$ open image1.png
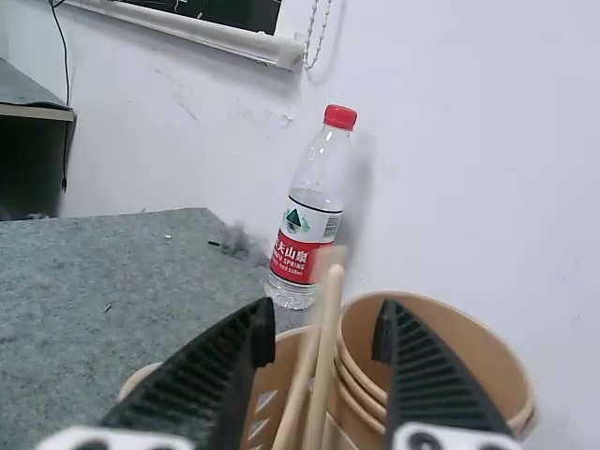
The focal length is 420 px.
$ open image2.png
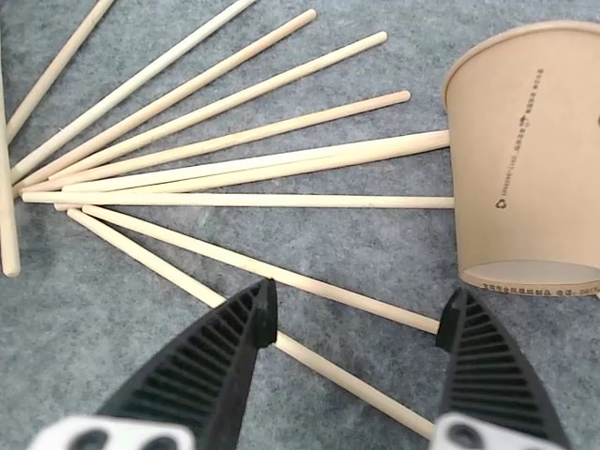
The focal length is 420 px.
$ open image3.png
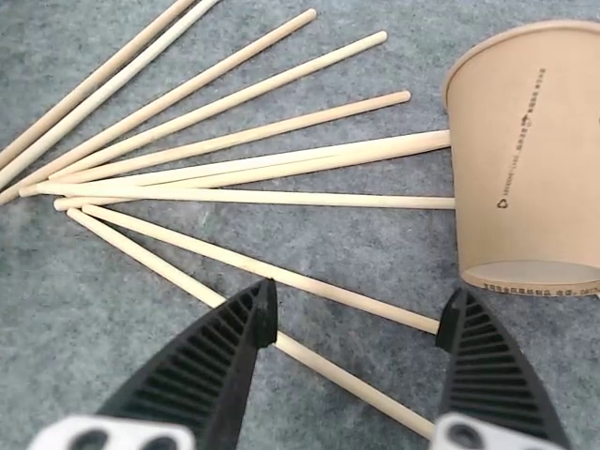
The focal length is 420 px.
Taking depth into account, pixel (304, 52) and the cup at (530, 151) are 5.4 inches apart.
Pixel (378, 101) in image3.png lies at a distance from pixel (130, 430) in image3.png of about 7.3 inches.
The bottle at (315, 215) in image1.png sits 16.5 inches from the camera.
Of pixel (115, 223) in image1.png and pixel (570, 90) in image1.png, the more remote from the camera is pixel (115, 223) in image1.png.
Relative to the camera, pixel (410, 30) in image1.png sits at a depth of 15.6 inches.
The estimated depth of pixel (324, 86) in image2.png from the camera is 8.7 inches.
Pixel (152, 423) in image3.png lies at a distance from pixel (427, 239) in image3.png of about 5.5 inches.
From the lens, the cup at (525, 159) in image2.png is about 5.5 inches away.
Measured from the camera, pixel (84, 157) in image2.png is 8.0 inches away.
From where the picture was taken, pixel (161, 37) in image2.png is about 9.2 inches away.
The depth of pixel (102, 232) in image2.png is 7.2 inches.
